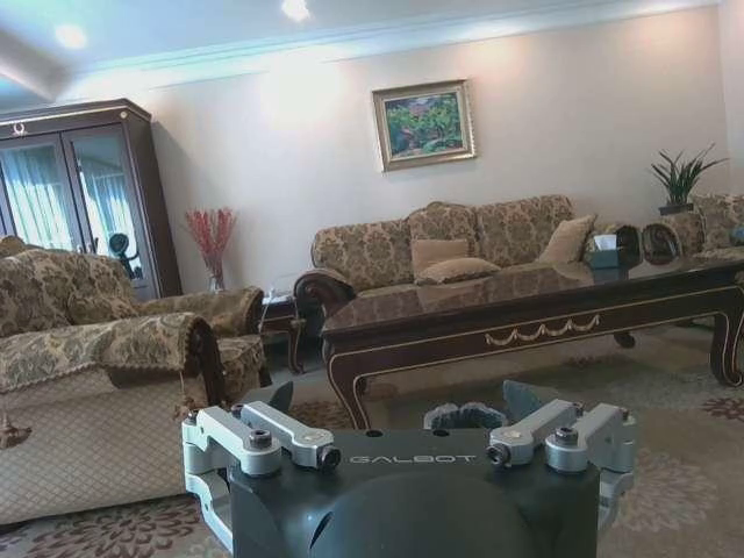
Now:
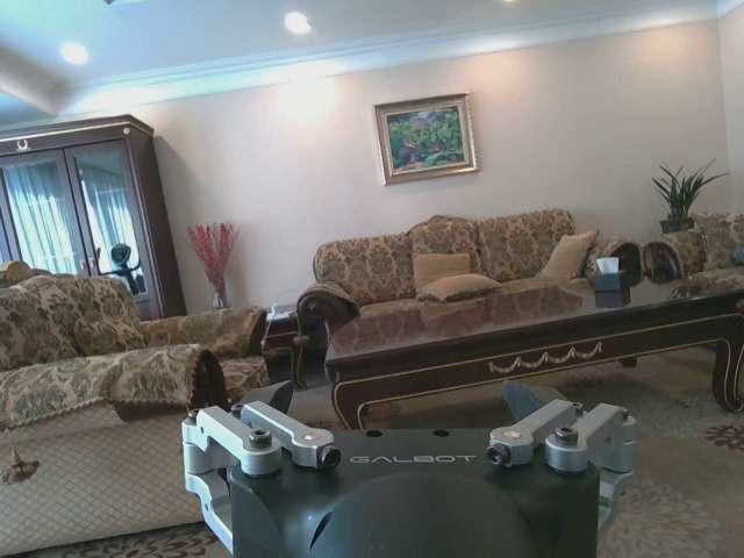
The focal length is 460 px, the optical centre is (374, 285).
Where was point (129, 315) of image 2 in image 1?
[125, 293]
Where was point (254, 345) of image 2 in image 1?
[250, 324]
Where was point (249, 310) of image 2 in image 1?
[245, 290]
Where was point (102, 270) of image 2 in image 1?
[99, 255]
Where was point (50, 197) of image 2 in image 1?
[47, 182]
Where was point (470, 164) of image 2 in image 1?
[468, 150]
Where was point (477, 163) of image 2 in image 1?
[475, 149]
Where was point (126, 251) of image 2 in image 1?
[124, 241]
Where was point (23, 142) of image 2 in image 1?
[20, 126]
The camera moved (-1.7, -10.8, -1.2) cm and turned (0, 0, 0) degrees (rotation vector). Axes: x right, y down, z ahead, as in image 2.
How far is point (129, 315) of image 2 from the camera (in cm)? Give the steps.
Match in image 1: (125, 293)
Lens distortion: small
Corrected for the turn = (125, 293) rotated by (0, 0, 0) degrees = (125, 293)
Parallax in y = 293 - 315 = -22 px
Pixels from centre = 293 - 285 = 8 px
Depth = (focal length * move down - pixels from centre * move ahead) / parallax = (460 * (-10.8) - 8 * (-1.2)) / (-22) = (-4968 - (-9.6)) / (-22) = -4958.4 / (-22) = 225.4 cm
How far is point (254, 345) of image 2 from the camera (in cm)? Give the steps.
Match in image 1: (250, 324)
Lens distortion: small
Corrected for the turn = (250, 324) rotated by (0, 0, 0) degrees = (250, 324)
Parallax in y = 324 - 345 = -21 px
Pixels from centre = 324 - 285 = 39 px
Depth = (focal length * move down - pixels from centre * move ahead) / parallax = (460 * (-10.8) - 39 * (-1.2)) / (-21) = (-4968 - (-46.8)) / (-21) = -4921.2 / (-21) = 234.3 cm
